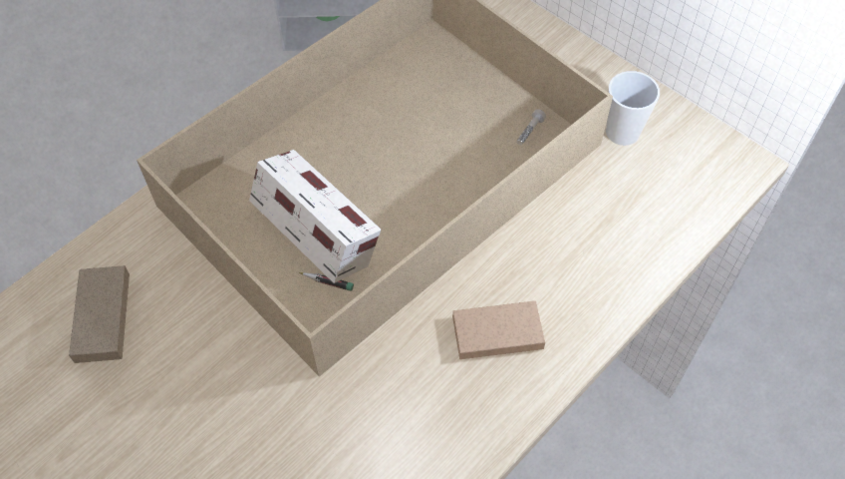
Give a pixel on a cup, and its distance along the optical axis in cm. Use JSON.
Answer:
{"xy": [631, 95], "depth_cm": 152.1}

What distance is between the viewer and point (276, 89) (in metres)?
1.499

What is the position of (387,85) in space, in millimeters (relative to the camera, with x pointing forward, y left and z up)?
(1608, 61, 263)

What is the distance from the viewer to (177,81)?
9.434ft

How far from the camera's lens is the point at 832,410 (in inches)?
90.17

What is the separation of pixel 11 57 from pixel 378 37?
5.930 ft

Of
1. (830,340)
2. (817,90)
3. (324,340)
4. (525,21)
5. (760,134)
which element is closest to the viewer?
(324,340)

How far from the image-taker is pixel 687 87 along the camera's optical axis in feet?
5.159

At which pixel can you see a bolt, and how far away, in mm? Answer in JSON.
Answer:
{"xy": [536, 119], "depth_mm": 1544}

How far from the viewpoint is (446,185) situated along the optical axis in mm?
1495

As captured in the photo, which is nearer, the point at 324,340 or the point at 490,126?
the point at 324,340

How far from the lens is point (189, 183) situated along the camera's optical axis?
149.4 cm

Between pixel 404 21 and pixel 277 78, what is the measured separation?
0.276 meters

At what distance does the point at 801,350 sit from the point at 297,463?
5.211ft

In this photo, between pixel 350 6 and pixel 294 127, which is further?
pixel 350 6

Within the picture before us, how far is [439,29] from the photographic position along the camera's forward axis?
167.8 centimetres

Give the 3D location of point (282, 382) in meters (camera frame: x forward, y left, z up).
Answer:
(1.319, 0.196, -0.201)

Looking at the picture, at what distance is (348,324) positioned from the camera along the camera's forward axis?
4.199 feet

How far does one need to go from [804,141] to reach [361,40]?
0.729 m
